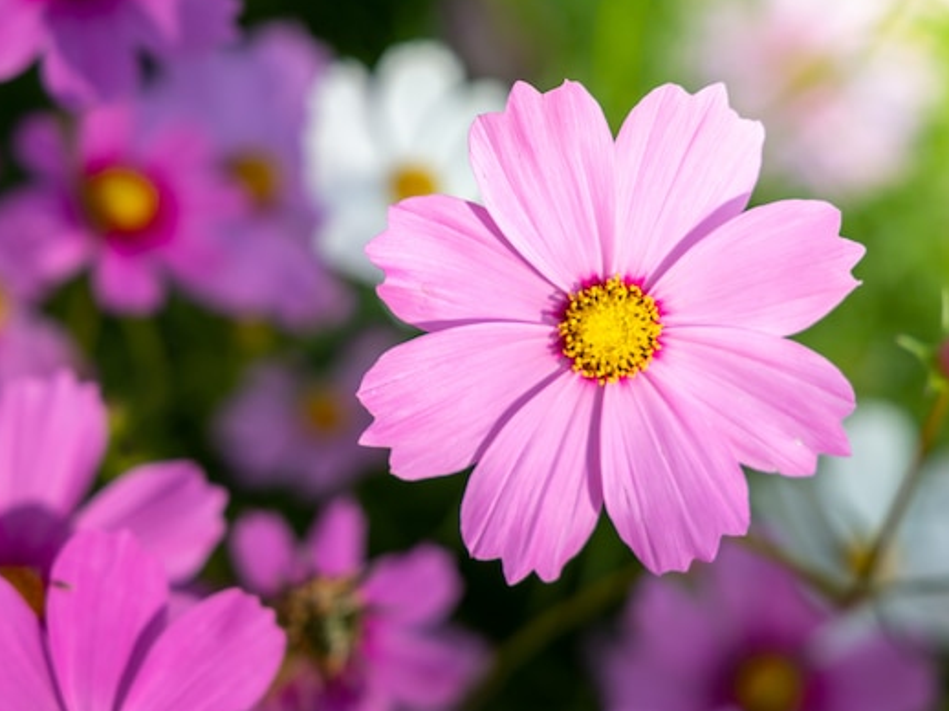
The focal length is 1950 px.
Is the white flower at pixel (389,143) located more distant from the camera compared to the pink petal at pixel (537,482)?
Yes.
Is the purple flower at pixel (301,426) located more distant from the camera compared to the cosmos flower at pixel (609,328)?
Yes.
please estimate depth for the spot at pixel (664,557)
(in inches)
~12 inches.
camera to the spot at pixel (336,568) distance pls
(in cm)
~37 centimetres.
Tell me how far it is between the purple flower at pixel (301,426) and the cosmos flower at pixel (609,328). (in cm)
~24 centimetres.
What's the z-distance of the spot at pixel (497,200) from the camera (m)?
~0.30 metres.
